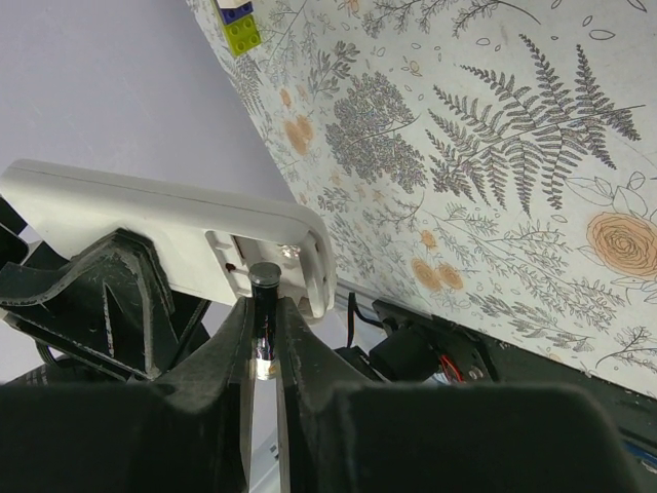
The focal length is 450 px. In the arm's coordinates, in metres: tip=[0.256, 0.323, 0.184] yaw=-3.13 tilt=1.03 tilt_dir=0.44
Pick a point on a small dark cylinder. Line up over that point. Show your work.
Small dark cylinder: at (265, 307)
Going straight down, the gripper lands at: (628, 67)
Error right in the image: about 0.002 m
Error up in the image: about 0.011 m (measured parallel to the ground, though from here the point appears below the landing spot)
Image right, in the arm's axes = (cos(yaw), sin(yaw)) = (cos(-3.13), sin(-3.13)) = (-1.000, -0.012)
Image up, in the arm's axes = (-sin(yaw), cos(yaw)) = (0.012, -1.000)
Move = error right * image right + error up * image up = 0.002 * (-1.000, -0.012) + 0.011 * (0.012, -1.000) = (-0.002, -0.011) m
Target = tip + move = (0.256, 0.323) + (-0.002, -0.011) = (0.254, 0.312) m
Distance to move = sqrt((-0.002)^2 + (-0.011)^2) = 0.011 m
Lined up already (within 0.02 m)? 0.011 < 0.02, so yes
